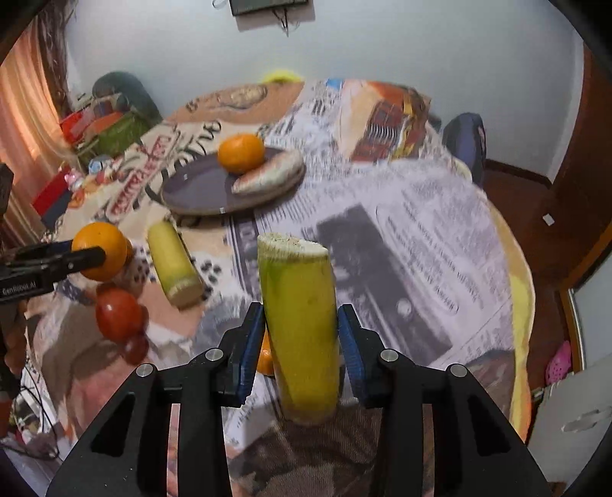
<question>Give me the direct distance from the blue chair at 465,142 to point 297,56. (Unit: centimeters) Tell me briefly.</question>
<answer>Straight-line distance, the blue chair at 465,142 to point 297,56: 98.9 centimeters.</answer>
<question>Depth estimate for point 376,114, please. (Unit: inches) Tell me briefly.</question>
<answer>The depth of point 376,114 is 14.2 inches.</answer>
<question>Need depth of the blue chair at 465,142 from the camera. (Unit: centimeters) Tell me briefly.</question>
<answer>The blue chair at 465,142 has a depth from the camera of 91.3 centimeters.</answer>
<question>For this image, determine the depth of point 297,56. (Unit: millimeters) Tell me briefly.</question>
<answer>The estimated depth of point 297,56 from the camera is 928 millimeters.</answer>
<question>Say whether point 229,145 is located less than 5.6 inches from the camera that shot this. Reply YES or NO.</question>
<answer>NO</answer>
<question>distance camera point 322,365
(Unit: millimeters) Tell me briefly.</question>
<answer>The estimated depth of point 322,365 from the camera is 104 millimeters.</answer>
